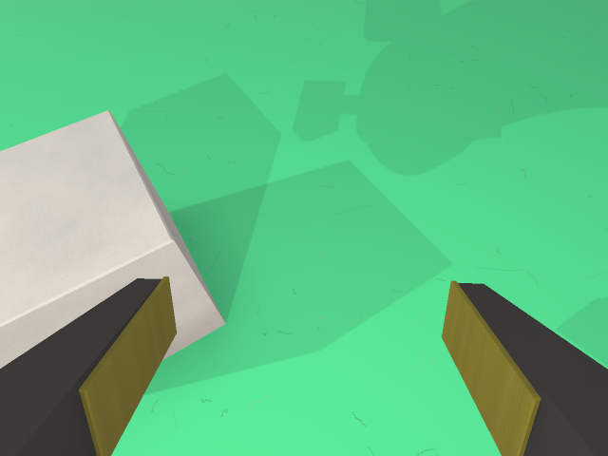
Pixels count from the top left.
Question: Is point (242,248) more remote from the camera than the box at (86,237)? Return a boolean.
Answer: True

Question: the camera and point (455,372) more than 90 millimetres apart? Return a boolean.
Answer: True

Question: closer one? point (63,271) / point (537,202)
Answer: point (63,271)

